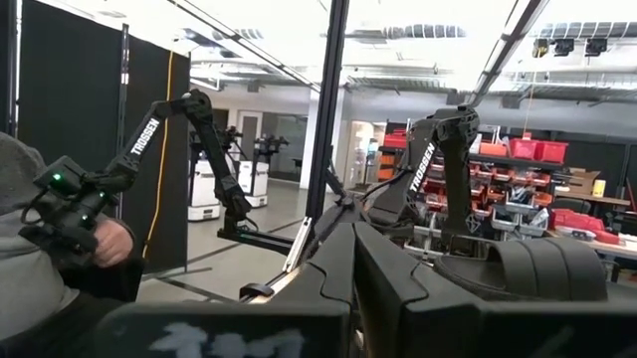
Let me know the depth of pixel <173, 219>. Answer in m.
about 2.51 m

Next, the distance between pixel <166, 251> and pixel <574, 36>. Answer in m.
about 4.11 m

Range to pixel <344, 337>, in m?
about 0.04 m

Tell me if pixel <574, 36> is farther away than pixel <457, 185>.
yep

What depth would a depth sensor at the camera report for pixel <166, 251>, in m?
about 2.48 m

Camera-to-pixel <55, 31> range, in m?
about 1.83 m

